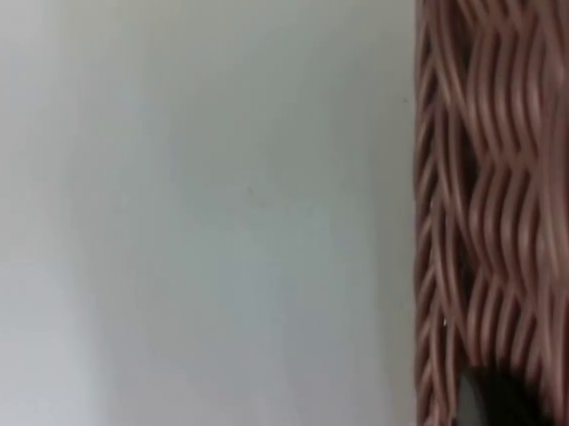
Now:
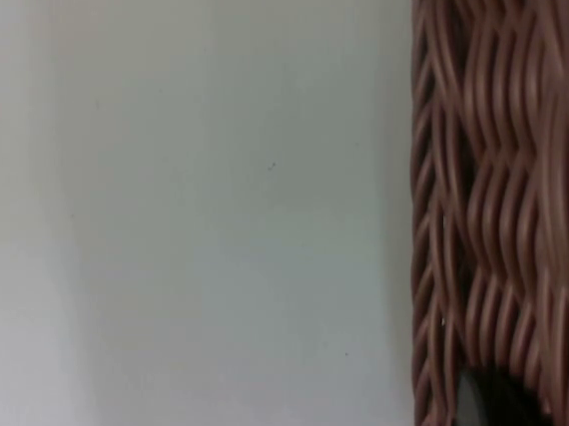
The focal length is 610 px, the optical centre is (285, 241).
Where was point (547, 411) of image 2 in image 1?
on the gripper
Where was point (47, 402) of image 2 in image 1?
out of view
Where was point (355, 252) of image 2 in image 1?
out of view
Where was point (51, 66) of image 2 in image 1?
out of view
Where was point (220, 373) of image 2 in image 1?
out of view
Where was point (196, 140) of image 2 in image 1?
out of view
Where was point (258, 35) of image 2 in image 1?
out of view
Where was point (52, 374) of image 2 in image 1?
out of view
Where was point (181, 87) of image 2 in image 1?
out of view
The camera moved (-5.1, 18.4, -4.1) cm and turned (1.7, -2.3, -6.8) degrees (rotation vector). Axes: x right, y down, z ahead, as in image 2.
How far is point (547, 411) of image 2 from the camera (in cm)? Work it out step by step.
Match in image 1: it moves with the camera, so can't triangulate
Estimated depth ≈ 11.7 cm
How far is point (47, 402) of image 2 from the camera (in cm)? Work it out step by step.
Match in image 1: out of view, so can't triangulate
Estimated depth ≈ 23.4 cm
